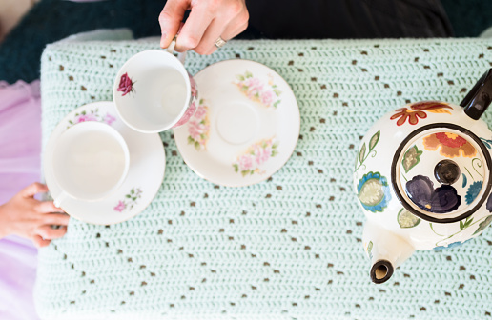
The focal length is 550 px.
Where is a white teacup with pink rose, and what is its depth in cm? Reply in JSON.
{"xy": [154, 91], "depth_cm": 59.9}
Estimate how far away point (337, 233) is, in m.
0.628
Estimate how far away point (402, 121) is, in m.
0.517
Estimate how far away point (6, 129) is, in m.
0.811
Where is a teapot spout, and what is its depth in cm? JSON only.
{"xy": [384, 251], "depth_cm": 50.4}
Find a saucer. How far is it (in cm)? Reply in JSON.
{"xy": [239, 124], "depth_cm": 62.5}
